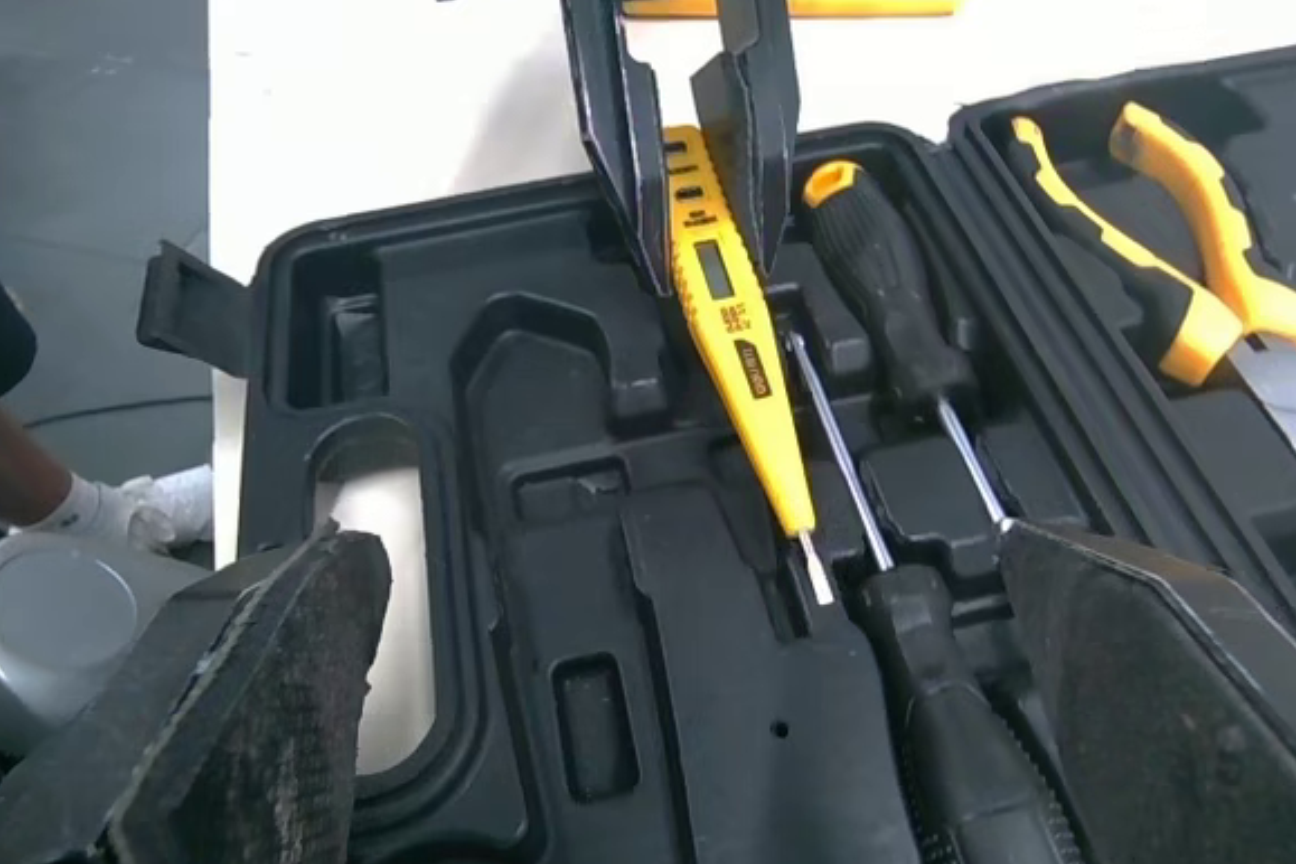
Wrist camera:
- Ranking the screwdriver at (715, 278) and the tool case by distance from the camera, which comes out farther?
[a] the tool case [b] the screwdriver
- b
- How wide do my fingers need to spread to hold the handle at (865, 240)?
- 21 mm
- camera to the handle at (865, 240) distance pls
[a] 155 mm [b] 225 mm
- b
